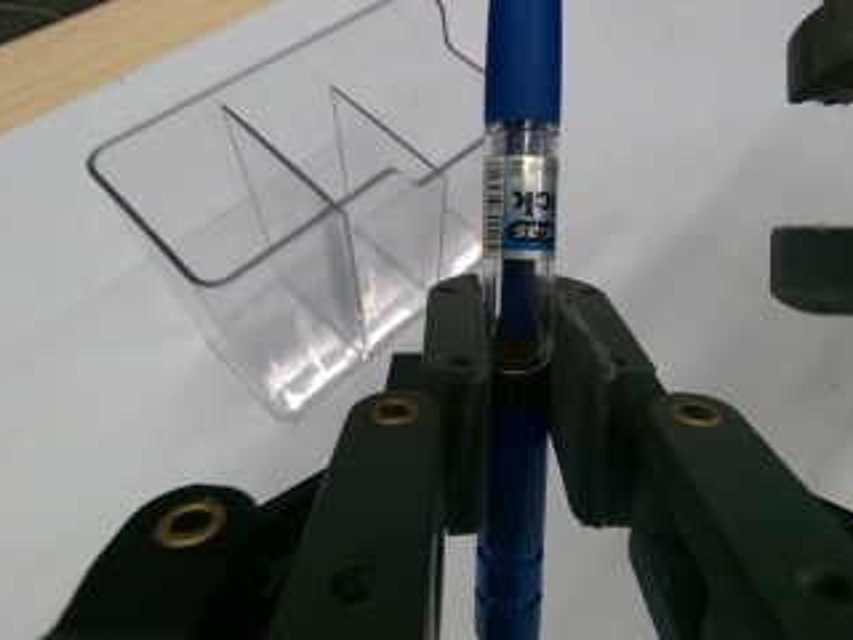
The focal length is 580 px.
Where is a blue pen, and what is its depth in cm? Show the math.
Pixel: (515, 500)
Endpoints: (492, 319), (550, 320)
Span in the image = √((550 − 492)² + (320 − 319)²) = 58 px
Actual span ≈ 1.0 cm
Distance from the camera = focal length × actual span ÷ span in the image = 580 × 1.0 ÷ 58 = 10.0 cm
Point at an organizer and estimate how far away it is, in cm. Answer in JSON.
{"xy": [294, 188], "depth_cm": 17.7}
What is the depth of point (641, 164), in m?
0.315
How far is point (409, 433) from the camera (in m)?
0.070
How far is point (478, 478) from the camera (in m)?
0.084
